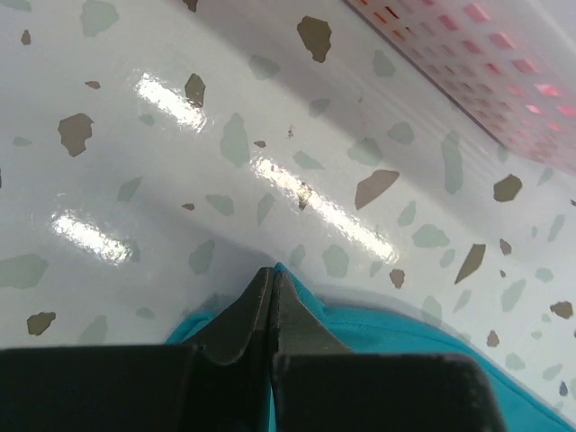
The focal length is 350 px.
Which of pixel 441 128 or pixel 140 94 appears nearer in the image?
pixel 140 94

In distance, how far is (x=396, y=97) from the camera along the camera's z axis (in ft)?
0.550

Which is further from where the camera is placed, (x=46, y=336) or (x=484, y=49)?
(x=46, y=336)

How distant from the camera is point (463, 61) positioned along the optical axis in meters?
0.117

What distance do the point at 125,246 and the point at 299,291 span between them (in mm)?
81

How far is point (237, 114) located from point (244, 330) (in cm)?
10.0

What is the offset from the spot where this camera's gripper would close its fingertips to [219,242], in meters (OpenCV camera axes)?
(-0.026, -0.014, 0.011)

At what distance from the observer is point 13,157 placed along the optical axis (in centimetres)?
13.5

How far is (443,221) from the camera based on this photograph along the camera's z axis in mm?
185

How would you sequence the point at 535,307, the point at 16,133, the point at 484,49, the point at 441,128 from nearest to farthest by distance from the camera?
the point at 484,49, the point at 16,133, the point at 441,128, the point at 535,307

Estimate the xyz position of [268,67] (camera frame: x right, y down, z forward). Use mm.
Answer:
(-11, -66, 152)

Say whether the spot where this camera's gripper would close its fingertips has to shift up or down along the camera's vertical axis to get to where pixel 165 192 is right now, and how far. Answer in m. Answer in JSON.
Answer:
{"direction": "up", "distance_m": 0.036}

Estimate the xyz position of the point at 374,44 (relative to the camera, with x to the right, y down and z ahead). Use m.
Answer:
(0.037, -0.081, 0.161)

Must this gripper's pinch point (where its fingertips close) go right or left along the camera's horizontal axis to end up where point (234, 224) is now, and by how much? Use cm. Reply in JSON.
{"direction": "left", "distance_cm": 1.9}

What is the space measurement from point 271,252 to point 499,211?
12.9cm

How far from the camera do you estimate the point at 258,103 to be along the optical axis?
6.04 inches

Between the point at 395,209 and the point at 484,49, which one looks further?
the point at 395,209

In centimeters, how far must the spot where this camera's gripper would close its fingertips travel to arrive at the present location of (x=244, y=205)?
3.5

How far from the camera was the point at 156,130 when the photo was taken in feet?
0.477

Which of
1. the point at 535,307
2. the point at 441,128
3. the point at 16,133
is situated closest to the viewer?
the point at 16,133

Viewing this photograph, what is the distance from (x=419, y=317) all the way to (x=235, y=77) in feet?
0.503

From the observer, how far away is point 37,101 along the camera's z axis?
134 mm

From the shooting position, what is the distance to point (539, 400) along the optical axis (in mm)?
222

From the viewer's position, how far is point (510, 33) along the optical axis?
87 mm

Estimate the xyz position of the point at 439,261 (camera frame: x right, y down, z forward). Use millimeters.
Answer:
(78, 23, 188)

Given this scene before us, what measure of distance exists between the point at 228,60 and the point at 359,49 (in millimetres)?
60
